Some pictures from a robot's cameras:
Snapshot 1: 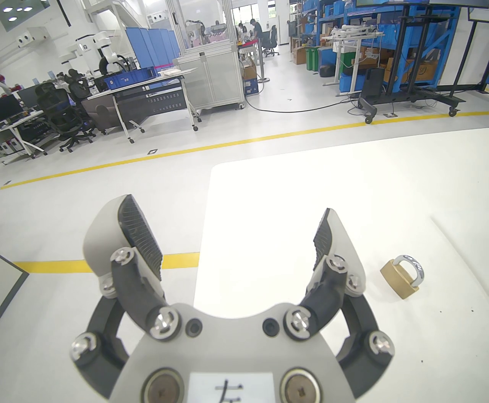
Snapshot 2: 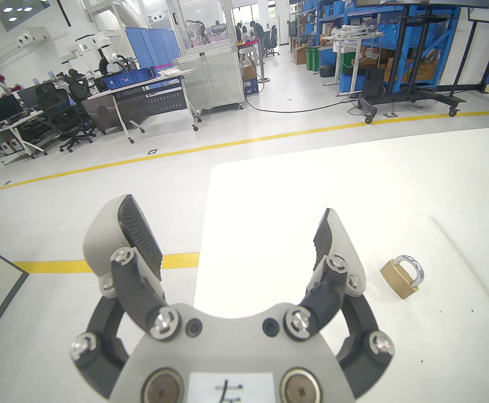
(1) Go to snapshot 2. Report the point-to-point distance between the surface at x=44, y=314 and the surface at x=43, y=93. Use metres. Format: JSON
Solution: {"answer_m": 3.64}
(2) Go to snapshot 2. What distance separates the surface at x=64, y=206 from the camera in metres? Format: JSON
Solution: {"answer_m": 1.90}
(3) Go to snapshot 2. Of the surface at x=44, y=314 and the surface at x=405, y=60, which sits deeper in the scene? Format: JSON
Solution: {"answer": "surface at x=405, y=60"}
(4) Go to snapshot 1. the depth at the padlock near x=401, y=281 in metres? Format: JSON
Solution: {"answer_m": 0.23}
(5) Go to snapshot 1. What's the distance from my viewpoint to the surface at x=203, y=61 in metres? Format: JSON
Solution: {"answer_m": 2.56}
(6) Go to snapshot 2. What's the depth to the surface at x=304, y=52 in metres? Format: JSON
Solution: {"answer_m": 4.90}
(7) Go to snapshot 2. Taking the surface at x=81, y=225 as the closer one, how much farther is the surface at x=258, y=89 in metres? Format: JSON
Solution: {"answer_m": 2.22}
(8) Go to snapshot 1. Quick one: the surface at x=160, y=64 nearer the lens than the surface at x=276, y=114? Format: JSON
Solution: {"answer": false}
